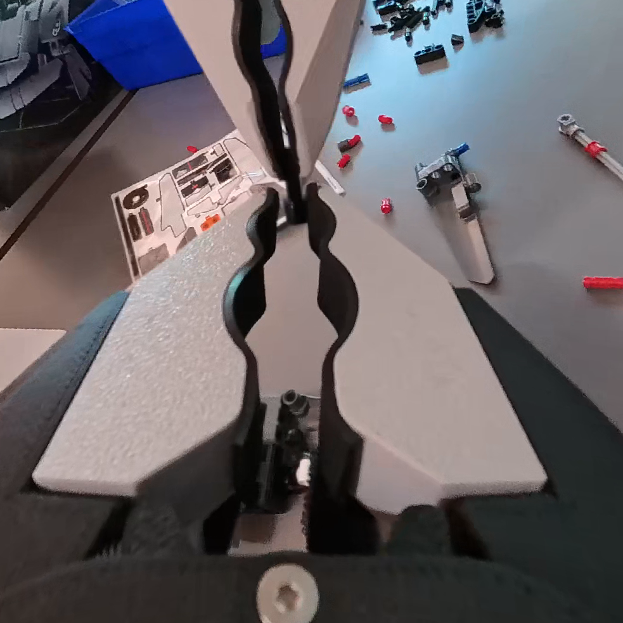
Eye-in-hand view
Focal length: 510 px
From the look of it, pixel (604,243) is 9.3in from the camera.
Pixel (492,213) is at a depth of 10.6in.
The camera's distance to pixel (99,106) comes out to 25.1in.
The 3D distance between pixel (520,459) and pixel (258,153) comes to 4.3in.
